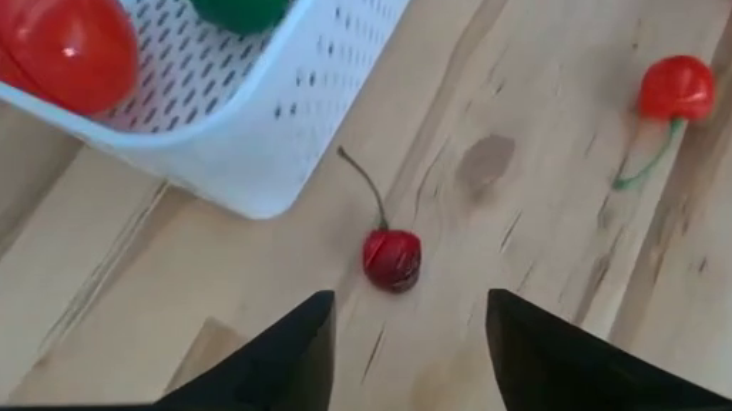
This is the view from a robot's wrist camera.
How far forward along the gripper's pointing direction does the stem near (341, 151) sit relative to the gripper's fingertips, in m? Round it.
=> Around 0.10 m to go.
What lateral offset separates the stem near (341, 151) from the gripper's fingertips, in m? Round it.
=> That's 0.02 m left.
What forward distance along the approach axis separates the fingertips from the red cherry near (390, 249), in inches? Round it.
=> Estimated 2 in.
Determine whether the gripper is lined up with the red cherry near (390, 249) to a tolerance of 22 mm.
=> yep
